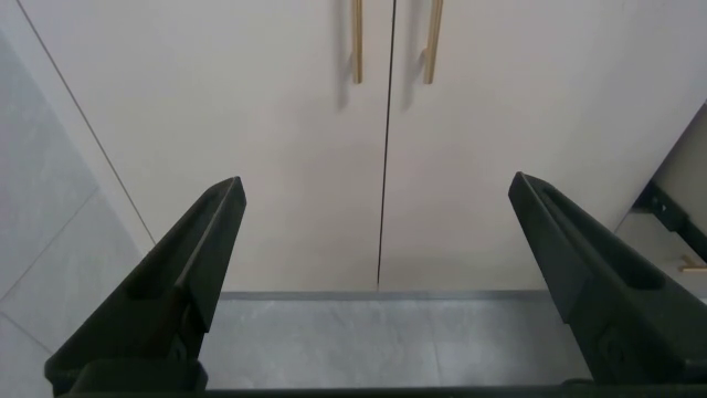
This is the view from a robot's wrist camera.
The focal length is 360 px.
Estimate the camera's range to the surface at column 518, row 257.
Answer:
About 64.4 cm
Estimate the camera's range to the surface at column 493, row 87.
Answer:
About 42.7 cm
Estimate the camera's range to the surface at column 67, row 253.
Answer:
About 48.2 cm
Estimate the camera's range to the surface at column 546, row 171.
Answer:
About 51.3 cm
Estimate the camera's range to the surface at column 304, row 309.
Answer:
About 78.7 cm
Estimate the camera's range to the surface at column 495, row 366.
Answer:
About 70.2 cm
